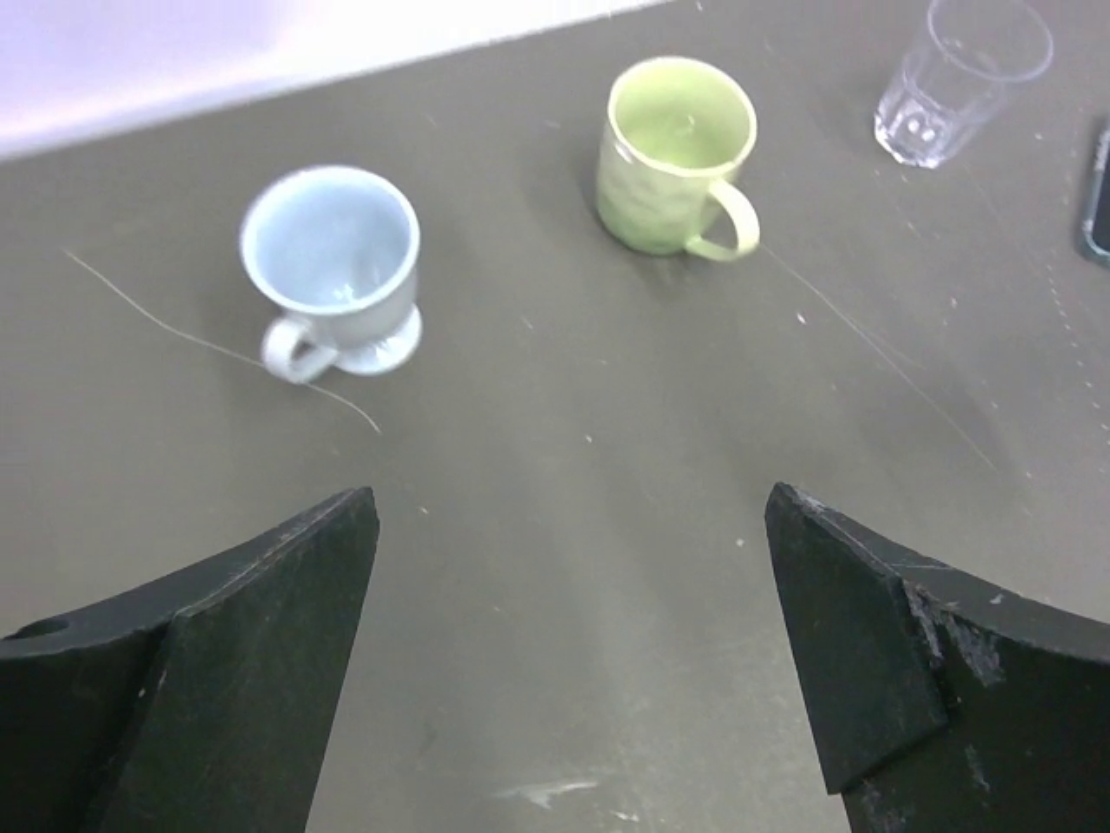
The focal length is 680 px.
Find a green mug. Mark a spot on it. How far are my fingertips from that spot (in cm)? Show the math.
Where the fingertips would meet: at (568, 505), depth ~ 14.9 cm
Green mug: at (680, 131), depth ~ 43.7 cm
Forward = object depth - fingertip depth = 43.7 - 14.9 = 28.8 cm
Right of the fingertips ~ 7.5 cm
Down from the fingertips ~ -20.4 cm
Straight-line distance = sqrt(forward**2 + right**2 + down**2) = sqrt(28.8**2 + 7.5**2 + (-20.4)**2) = 36.1 cm
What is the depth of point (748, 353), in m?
0.439
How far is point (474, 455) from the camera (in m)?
0.400
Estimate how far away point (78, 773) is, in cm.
6.3
